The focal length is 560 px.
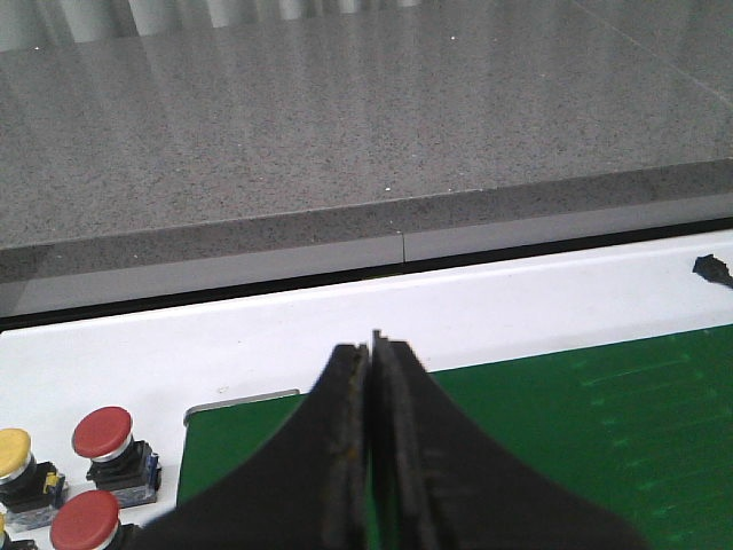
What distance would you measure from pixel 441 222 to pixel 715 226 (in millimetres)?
302

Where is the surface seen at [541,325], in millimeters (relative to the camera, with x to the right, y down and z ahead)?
(157, 69, 510)

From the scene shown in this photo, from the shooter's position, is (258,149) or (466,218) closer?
(466,218)

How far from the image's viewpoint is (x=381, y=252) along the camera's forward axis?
57.1 cm

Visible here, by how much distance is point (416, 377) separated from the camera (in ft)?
0.318

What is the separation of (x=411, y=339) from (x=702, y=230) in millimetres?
343

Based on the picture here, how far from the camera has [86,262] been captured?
1.735 ft

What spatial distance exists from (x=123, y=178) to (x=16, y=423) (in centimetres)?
25.3

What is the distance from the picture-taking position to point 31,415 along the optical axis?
0.476 meters

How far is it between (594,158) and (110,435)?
476 mm

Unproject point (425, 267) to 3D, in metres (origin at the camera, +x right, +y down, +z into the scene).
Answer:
(0.061, 0.019, 0.587)

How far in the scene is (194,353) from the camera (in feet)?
1.698

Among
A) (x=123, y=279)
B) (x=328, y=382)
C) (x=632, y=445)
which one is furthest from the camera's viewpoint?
(x=123, y=279)

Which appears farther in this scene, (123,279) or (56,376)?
(123,279)

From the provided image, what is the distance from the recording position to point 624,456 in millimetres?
334

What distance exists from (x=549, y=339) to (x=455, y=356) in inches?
3.33

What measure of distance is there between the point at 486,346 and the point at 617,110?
321mm

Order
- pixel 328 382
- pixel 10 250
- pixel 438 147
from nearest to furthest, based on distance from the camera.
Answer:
pixel 328 382, pixel 10 250, pixel 438 147

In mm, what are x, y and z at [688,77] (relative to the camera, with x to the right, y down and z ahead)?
(385, -206, 678)

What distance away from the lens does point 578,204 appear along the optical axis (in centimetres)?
54.8

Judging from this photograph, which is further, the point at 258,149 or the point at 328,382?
the point at 258,149

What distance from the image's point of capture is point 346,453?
0.073 meters

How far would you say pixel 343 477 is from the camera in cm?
6.8
